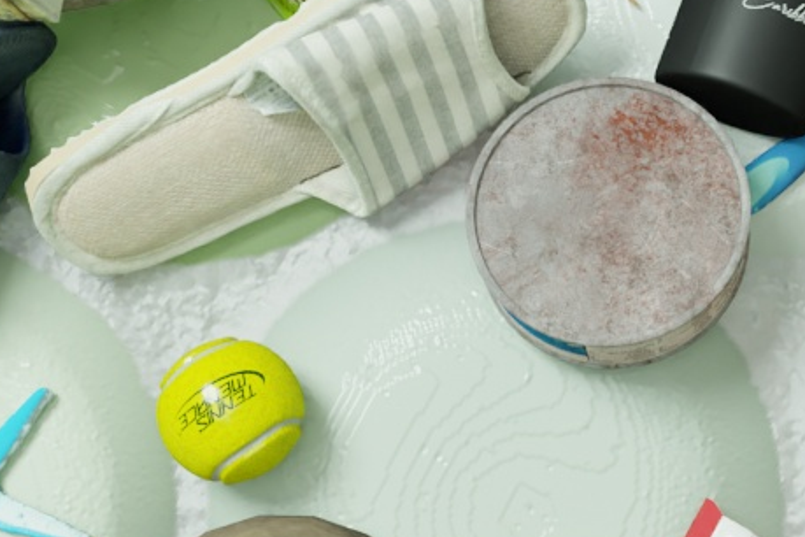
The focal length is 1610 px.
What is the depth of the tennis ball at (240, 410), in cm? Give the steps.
Edges: (156, 410), (306, 410)
Physical size ≈ 6.8 cm
Size in the image = 306 - 156 = 150 px
Distance = focal length × physical size / size in the image = 1610 × 6.8 / 150 = 73.0 cm
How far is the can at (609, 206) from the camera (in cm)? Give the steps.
Edges: (609, 78), (609, 368)
Physical size ≈ 13.5 cm
Size in the image = 368 - 78 = 290 px
Distance = focal length × physical size / size in the image = 1610 × 13.5 / 290 = 74.9 cm
